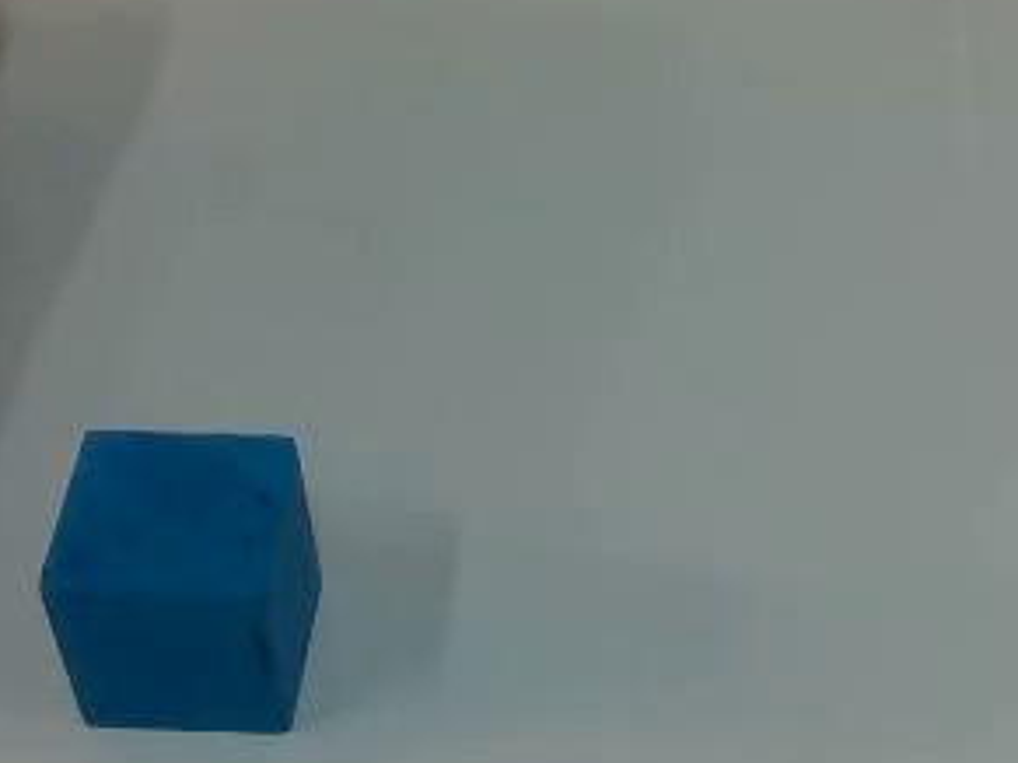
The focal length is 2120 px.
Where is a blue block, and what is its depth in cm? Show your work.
Location: (176, 575)
Opposite edges: (177, 729), (185, 435)
Size in the image = √((185 - 177)² + (729 - 435)²) = 294 px
Physical size ≈ 6.8 cm
Distance from the camera = focal length × physical size / size in the image = 2120 × 6.8 / 294 = 49.0 cm
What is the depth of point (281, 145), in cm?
64.6
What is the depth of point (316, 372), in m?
0.580
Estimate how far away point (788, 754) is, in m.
0.493
